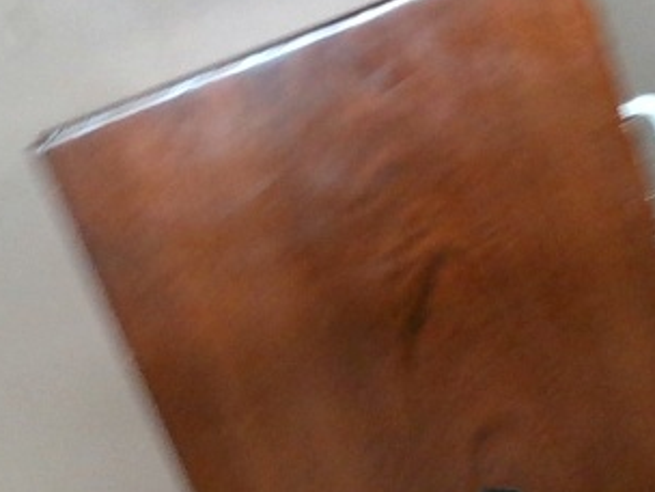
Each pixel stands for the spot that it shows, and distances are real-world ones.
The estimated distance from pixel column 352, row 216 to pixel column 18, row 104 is 0.31 metres.
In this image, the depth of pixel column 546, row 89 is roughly 0.36 metres.
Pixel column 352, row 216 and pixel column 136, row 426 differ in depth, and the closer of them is pixel column 352, row 216.
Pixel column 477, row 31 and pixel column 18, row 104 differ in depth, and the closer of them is pixel column 477, row 31.
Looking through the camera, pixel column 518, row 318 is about 0.39 metres away.
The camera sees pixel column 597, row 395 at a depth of 0.40 metres.
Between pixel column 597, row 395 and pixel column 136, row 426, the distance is 0.37 metres.
